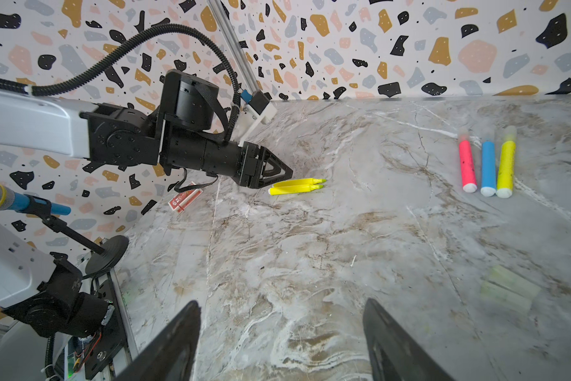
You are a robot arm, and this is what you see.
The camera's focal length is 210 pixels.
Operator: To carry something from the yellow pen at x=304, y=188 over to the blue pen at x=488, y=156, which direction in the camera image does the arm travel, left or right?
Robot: right
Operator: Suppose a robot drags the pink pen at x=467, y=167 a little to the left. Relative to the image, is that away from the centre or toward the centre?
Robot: toward the centre
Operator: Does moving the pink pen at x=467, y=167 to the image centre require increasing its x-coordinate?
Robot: no
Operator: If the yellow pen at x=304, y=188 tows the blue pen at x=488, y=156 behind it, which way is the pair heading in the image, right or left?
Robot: left
